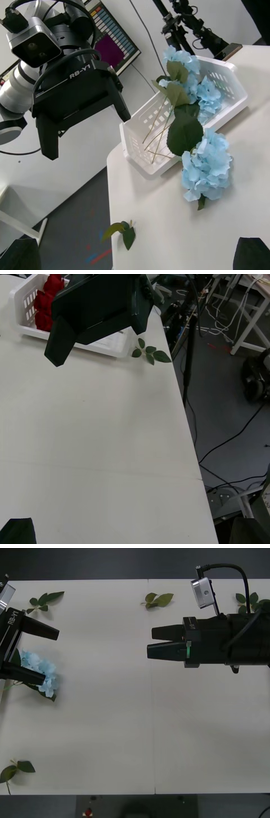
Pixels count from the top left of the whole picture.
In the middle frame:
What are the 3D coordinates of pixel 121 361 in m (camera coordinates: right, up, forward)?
(-0.044, 0.161, 0.744)

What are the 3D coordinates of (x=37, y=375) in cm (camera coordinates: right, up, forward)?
(-26.3, 9.0, 59.4)

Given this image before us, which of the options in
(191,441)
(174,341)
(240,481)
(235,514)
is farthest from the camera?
(240,481)

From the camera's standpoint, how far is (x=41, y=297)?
0.689 metres

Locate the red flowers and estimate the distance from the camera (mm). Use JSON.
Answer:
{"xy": [46, 300], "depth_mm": 708}

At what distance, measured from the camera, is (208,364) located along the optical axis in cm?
246.5

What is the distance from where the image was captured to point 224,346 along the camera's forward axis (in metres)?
2.880

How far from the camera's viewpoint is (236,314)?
11.450ft

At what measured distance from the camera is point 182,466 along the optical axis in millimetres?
519

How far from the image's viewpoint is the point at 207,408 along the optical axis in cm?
193.1

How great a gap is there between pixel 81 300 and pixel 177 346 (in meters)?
1.012

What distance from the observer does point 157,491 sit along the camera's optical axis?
45.8 cm

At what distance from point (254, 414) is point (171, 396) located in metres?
1.676

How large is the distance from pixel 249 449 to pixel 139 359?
4.512 ft

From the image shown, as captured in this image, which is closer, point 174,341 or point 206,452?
point 174,341

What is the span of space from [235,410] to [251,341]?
59.60 inches

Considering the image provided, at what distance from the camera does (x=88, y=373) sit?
2.145ft

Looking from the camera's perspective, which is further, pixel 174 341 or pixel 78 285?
pixel 174 341
